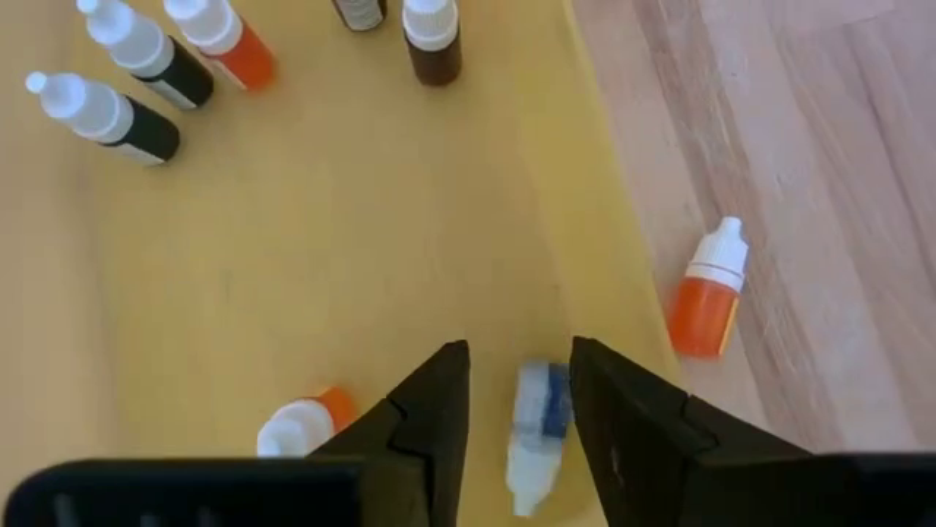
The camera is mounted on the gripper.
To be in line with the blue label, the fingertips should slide 17 mm right.
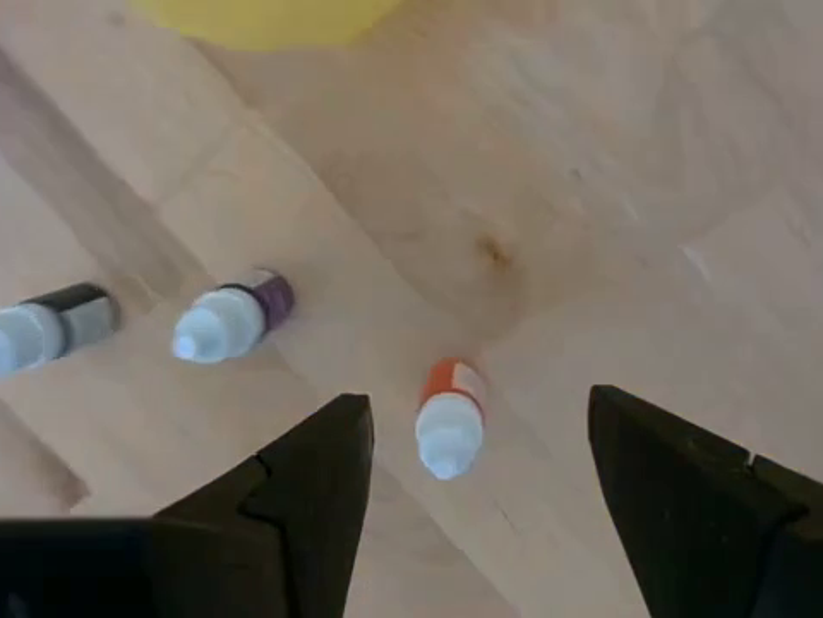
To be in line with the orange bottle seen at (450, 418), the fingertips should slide 6 mm left.
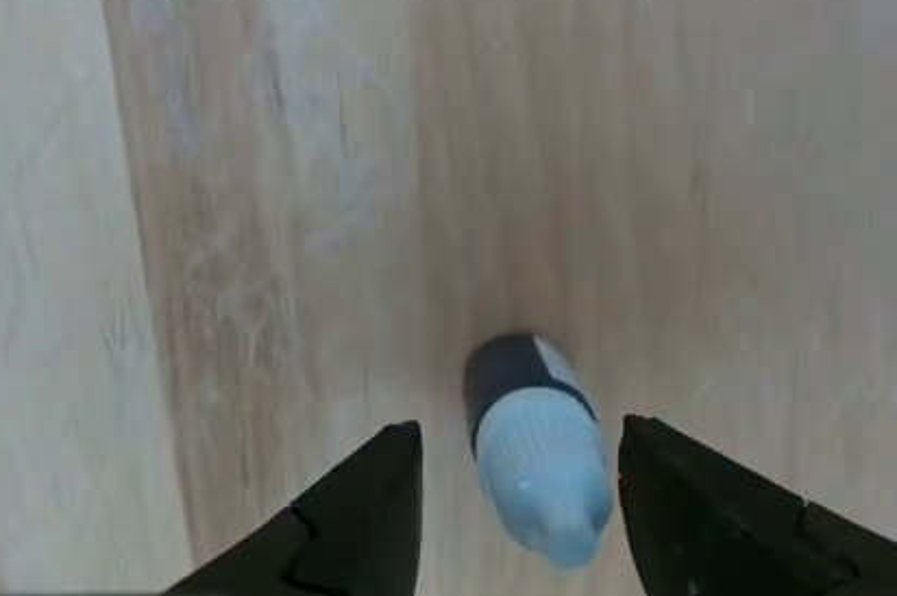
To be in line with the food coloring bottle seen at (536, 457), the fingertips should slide 1 mm right.
